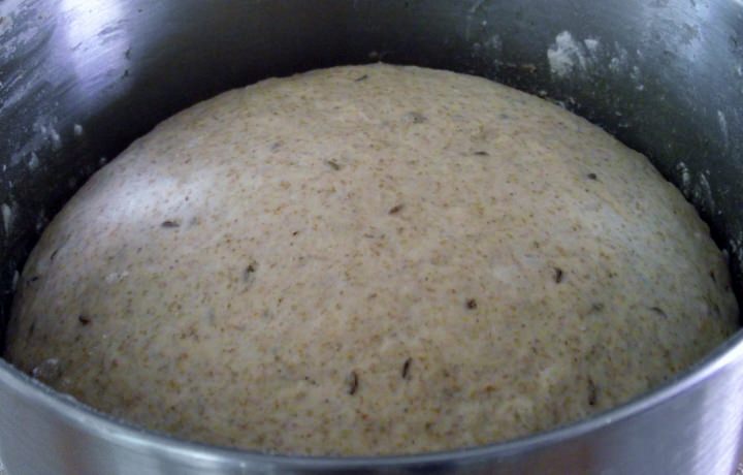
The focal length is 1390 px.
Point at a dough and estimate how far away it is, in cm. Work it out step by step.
Pixel: (368, 271)
Endpoints: (23, 281), (719, 255)
Size in pixels = √((719 - 23)² + (281 - 255)²) = 696 px
Actual size ≈ 20.5 cm
Depth = focal length · actual size / size in pixels = 1390 · 20.5 / 696 = 40.9 cm
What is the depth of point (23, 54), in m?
0.442
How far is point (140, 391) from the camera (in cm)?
38.8
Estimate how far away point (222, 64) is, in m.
0.496
